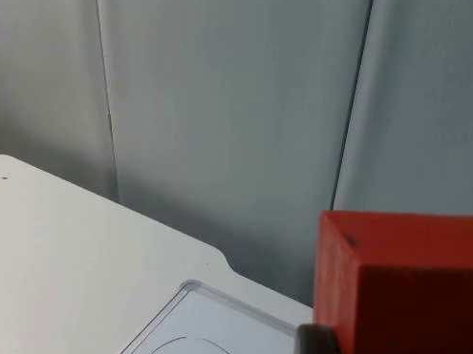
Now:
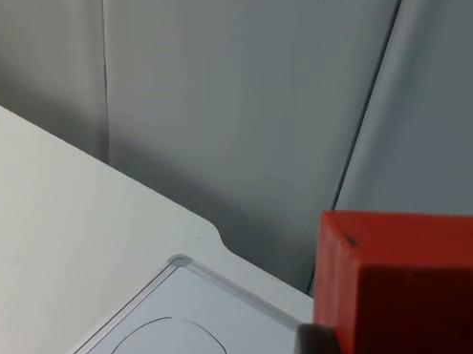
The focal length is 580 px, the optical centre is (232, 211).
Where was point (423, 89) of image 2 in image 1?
[395, 109]
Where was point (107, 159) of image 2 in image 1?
[116, 199]
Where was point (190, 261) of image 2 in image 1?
[200, 285]
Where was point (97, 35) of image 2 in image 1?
[100, 87]
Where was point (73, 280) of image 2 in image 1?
[93, 310]
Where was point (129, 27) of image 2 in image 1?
[128, 77]
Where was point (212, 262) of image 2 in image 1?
[221, 285]
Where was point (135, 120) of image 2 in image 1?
[140, 160]
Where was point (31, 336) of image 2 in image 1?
out of view
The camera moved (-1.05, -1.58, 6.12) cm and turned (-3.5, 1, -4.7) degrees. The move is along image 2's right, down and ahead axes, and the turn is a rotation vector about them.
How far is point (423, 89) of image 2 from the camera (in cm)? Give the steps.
In image 1: (395, 109)
Lens distortion: small
Without the rotation = (395, 109) rotated by (3.5, -1, 4.7) degrees = (395, 86)
Parallax in x = 395 - 423 = -28 px
Pixels from centre = 395 - 232 = 163 px
Depth = (focal length * move right - pixels from centre * move ahead) / parallax = (580 * (-1.05) - 163 * 6.12) / (-28) = (-609 - 997.56) / (-28) = -1606.56 / (-28) = 57.4 cm
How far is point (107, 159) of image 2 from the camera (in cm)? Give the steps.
In image 1: (116, 199)
Lens distortion: small
Without the rotation = (116, 199) rotated by (3.5, -1, 4.7) degrees = (108, 153)
Parallax in y = 153 - 159 = -6 px, too small to triangulate
Depth by eye ~ 98.2 cm
